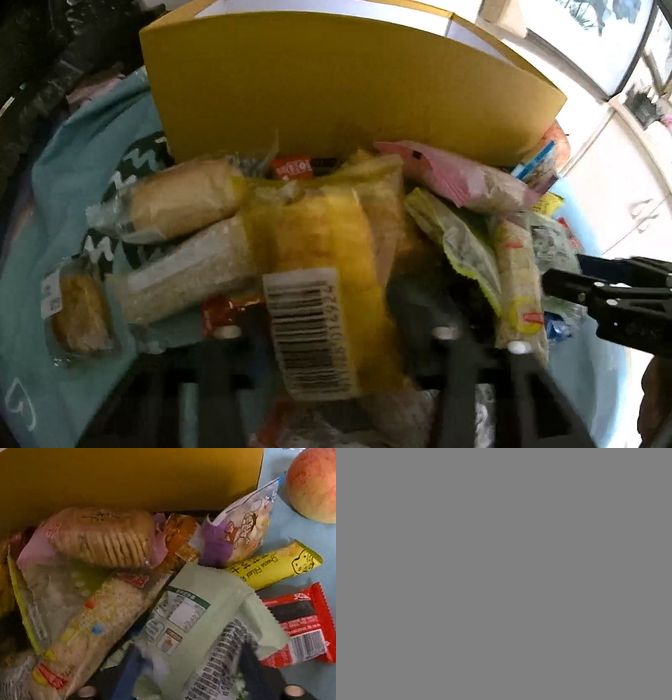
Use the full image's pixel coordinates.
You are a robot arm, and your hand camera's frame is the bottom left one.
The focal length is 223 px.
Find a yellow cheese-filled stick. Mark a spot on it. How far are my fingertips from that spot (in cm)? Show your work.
Where the fingertips would meet: pixel (193, 654), depth ~ 12.9 cm
Yellow cheese-filled stick: pixel (277, 568), depth ~ 15.1 cm
Ahead = object depth - fingertip depth = 15.1 - 12.9 = 2.2 cm
Right of the fingertips ~ 6.1 cm
Down from the fingertips ~ -5.4 cm
Distance = sqrt(ahead**2 + right**2 + down**2) = sqrt(2.2**2 + 6.1**2 + (-5.4)**2) = 8.4 cm
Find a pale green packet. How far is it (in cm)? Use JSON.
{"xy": [205, 638], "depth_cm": 10.9}
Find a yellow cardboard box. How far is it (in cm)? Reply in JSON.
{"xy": [122, 462], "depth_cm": 12.9}
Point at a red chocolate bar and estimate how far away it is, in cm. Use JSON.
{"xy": [302, 624], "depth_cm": 13.6}
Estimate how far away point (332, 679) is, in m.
0.136
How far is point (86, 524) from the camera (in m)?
0.132
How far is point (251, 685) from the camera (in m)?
0.093
